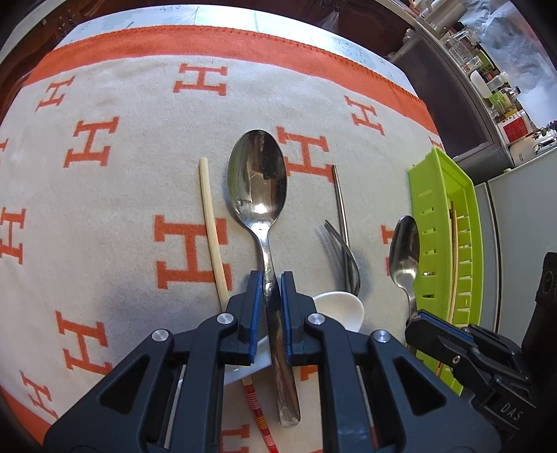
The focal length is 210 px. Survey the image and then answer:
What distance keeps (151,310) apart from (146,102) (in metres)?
0.154

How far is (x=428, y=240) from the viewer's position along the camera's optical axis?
163mm

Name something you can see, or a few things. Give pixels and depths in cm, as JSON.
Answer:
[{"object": "pale chopstick", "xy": [210, 226], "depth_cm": 12.7}, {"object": "white ladle-spoon", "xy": [339, 308], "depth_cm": 12.7}, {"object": "big spoon", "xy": [258, 181], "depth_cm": 13.4}, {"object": "metal chopstick", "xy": [339, 198], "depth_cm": 16.3}, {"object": "fork", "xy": [354, 268], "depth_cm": 14.8}, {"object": "cloth", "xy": [115, 195], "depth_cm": 11.3}]

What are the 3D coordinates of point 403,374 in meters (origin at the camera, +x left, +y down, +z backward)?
(-0.044, 0.053, -0.048)

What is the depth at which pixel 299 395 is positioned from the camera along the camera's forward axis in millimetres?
116

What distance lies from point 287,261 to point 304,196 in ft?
0.159

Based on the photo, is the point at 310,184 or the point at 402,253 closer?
the point at 402,253

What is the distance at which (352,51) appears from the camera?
26.5 cm

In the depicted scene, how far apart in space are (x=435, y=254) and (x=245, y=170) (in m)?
0.177

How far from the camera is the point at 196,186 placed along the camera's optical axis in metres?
0.132

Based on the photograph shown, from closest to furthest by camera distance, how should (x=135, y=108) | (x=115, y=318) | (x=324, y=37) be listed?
1. (x=115, y=318)
2. (x=135, y=108)
3. (x=324, y=37)

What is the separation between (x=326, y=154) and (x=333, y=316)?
12.6 cm

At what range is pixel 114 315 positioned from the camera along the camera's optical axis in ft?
0.314

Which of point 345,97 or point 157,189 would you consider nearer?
point 157,189

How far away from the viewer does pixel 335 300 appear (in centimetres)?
12.7

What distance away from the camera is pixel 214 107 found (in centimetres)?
14.9

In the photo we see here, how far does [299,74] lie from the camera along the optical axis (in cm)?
19.0

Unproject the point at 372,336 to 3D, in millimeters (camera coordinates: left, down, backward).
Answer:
(-37, 43, -64)
